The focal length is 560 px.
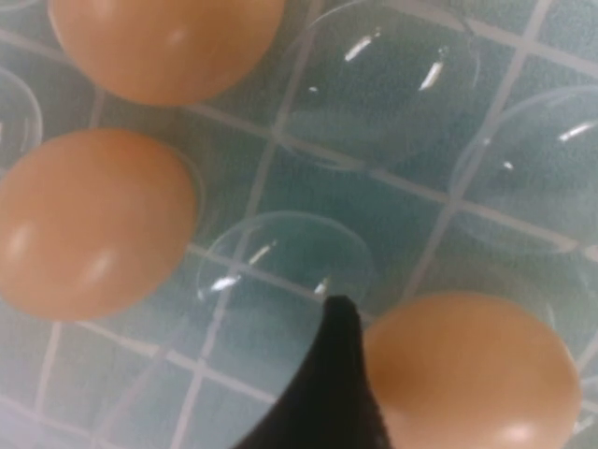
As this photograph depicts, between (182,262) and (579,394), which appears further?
(182,262)

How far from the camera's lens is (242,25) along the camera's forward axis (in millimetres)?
111

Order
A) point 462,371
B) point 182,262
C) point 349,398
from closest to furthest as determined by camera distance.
point 349,398 → point 462,371 → point 182,262

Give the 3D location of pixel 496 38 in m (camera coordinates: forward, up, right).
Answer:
(0.128, 0.043, 0.046)

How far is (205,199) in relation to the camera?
0.16m

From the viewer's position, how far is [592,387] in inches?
5.95

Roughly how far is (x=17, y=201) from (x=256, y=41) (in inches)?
2.45

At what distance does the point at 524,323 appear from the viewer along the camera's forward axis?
12.3cm

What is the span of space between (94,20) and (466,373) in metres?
0.10

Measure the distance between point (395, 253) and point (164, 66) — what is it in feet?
0.25

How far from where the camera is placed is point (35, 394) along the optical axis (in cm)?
19.4

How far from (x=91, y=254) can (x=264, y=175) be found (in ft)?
0.16

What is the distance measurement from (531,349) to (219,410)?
0.10m

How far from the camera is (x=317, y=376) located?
0.08 meters

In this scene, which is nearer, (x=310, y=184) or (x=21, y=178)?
(x=21, y=178)

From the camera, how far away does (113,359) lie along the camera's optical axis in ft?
0.60

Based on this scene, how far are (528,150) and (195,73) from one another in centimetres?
7.9

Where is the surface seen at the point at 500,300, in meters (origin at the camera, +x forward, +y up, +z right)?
(0.131, -0.016, 0.048)

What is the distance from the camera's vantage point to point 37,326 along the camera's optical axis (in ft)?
0.61

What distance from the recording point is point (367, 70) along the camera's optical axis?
13.6cm

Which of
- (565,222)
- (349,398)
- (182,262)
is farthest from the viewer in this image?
(182,262)

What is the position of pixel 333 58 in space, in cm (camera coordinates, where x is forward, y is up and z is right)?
(13.7, 4.2, 1.0)

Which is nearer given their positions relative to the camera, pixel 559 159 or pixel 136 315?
pixel 559 159
